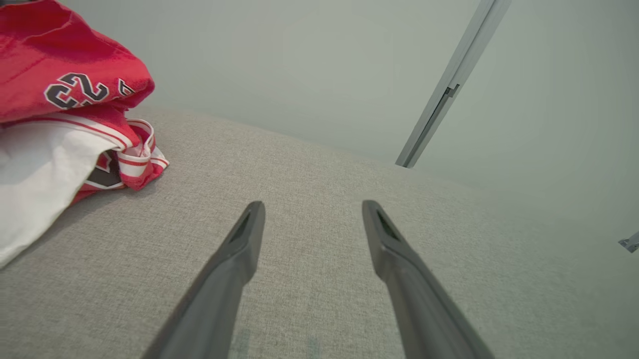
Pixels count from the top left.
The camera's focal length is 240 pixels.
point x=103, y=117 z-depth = 20.1 cm
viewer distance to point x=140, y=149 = 21.5 cm
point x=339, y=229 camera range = 25.5 cm
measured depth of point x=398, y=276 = 7.1 cm
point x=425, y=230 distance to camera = 29.5 cm
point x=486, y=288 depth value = 24.5 cm
